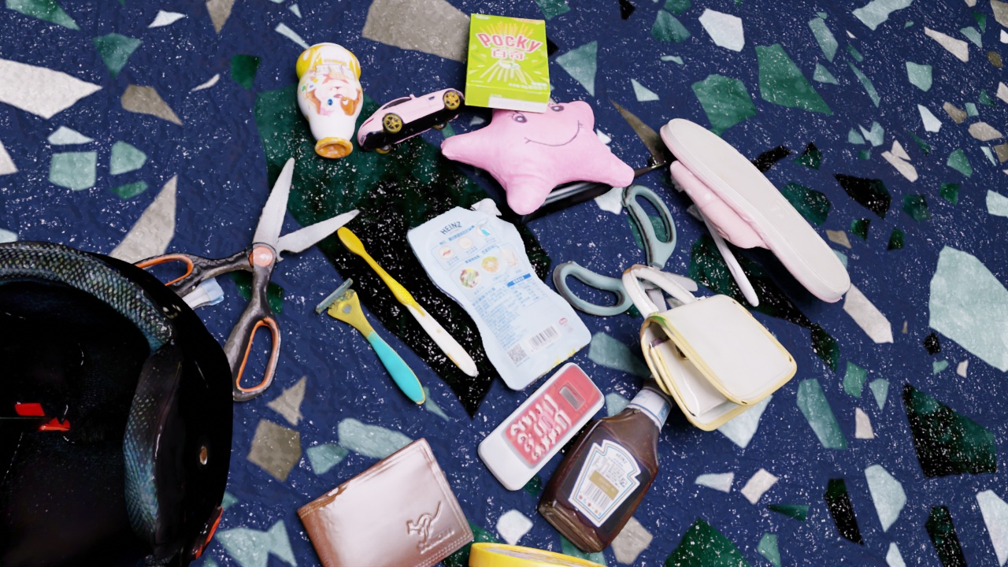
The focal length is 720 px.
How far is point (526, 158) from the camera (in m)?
0.723
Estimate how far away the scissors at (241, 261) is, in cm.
62.9
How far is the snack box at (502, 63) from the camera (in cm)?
77.3
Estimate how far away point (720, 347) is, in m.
0.695
